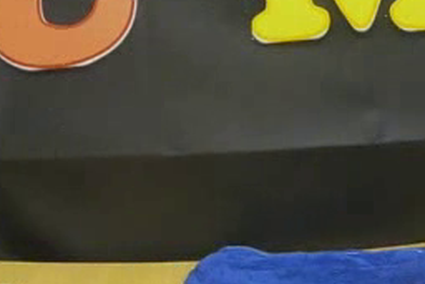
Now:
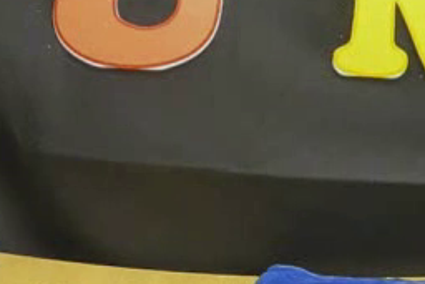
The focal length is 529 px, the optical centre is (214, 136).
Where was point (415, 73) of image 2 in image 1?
[341, 30]
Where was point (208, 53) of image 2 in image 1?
[129, 42]
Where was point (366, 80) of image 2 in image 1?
[289, 44]
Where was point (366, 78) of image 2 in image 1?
[289, 43]
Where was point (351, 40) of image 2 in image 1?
[267, 6]
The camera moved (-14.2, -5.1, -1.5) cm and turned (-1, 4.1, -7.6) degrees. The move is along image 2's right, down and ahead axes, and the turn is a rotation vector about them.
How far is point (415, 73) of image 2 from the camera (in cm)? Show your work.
In image 1: (341, 30)
Lens distortion: too large to triangulate
Depth by eye ≈ 69.5 cm
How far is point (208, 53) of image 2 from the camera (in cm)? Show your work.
In image 1: (129, 42)
Lens distortion: too large to triangulate
Depth by eye ≈ 73.9 cm
